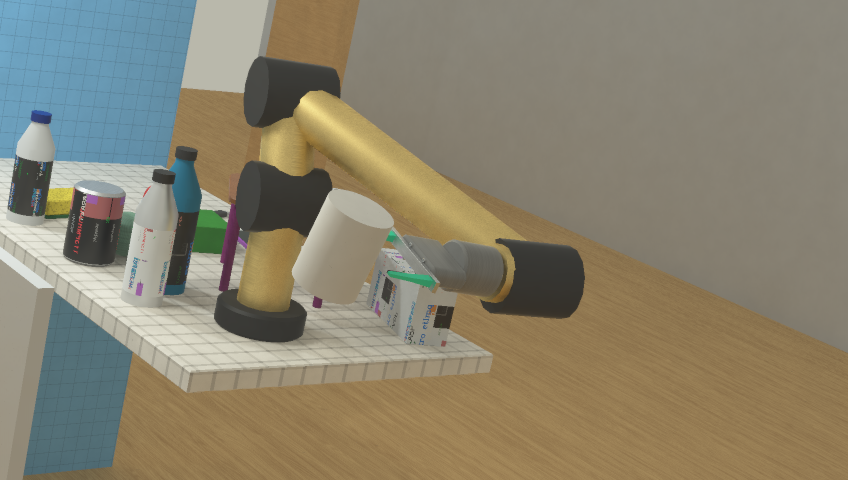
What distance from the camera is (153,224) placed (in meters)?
2.03

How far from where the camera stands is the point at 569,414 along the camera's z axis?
3950 millimetres

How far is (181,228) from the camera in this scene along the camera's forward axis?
82.94 inches

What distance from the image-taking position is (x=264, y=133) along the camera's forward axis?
2.02m

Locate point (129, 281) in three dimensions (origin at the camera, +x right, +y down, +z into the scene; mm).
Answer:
(-396, 56, 2051)

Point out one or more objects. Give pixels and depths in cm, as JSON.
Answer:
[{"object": "can", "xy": [94, 223], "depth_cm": 215.8}, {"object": "box", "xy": [409, 303], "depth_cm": 215.5}]

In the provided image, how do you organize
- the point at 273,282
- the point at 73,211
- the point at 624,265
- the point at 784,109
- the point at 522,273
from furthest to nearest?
the point at 624,265 > the point at 784,109 > the point at 73,211 > the point at 273,282 > the point at 522,273

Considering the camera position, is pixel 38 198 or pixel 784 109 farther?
pixel 784 109

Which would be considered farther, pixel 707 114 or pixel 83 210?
pixel 707 114

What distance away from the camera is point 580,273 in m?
1.90

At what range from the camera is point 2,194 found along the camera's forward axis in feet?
8.02

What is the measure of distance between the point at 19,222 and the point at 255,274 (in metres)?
0.48

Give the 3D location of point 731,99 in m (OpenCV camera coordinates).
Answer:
(1.120, -0.512, 5.551)

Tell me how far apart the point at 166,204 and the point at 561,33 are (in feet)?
14.11

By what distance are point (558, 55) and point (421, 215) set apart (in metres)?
4.33

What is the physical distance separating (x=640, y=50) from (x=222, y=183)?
1678 millimetres

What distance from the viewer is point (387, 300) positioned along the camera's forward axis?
2.23 meters

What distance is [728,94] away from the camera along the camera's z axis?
5561 mm
